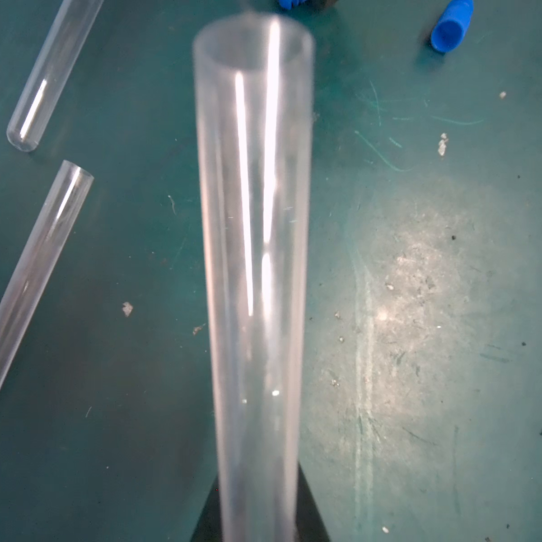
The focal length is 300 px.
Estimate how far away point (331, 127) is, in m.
0.16
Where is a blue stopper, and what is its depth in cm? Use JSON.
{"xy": [449, 30], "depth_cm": 15.8}
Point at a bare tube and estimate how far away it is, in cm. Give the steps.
Location: (22, 138)
Opposite edges: (35, 63), (68, 78)
Span in pixels = √((68 - 35)² + (78 - 63)²) = 36 px
True span ≈ 1.9 cm
Depth = focal length × true span / span in pixels = 300 × 1.9 / 36 = 15.8 cm
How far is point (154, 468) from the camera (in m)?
0.15
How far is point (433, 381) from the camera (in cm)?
15.7
